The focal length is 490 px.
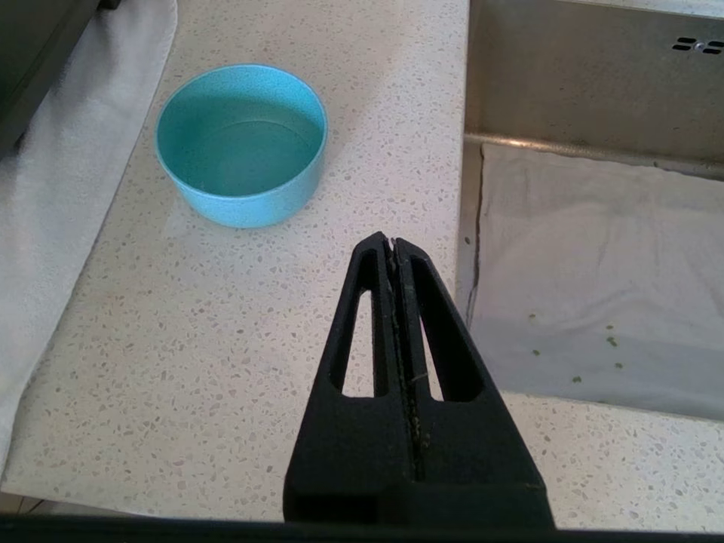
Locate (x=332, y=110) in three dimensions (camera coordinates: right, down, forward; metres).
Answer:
(-0.023, -0.127, 0.384)

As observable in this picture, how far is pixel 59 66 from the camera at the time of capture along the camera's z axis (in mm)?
335

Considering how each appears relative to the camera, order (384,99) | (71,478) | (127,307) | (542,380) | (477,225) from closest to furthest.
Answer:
(71,478)
(127,307)
(384,99)
(542,380)
(477,225)

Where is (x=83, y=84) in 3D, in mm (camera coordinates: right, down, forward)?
(-219, -147, 373)

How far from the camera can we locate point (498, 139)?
61.7 centimetres

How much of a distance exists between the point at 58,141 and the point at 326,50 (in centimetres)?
22.4

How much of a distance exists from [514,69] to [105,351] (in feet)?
1.597

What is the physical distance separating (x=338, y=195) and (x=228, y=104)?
98 millimetres

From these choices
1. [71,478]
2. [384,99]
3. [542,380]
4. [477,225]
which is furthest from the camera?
[477,225]

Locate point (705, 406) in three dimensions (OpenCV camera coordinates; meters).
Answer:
(0.341, 0.134, 0.492)

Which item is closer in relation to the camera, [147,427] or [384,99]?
[147,427]

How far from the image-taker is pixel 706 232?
1.923 ft

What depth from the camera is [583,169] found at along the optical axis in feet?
1.997

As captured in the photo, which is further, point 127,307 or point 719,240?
point 719,240

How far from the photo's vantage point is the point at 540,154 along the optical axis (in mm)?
613

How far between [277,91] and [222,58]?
0.110 metres

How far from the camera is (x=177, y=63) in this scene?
1.305 ft

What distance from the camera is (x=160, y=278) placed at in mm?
319

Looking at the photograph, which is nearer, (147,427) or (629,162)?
(147,427)

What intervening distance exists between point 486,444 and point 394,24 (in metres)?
0.437

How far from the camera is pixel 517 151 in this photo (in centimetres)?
61.5

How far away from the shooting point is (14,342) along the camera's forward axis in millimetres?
295

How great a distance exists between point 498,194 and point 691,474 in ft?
1.199
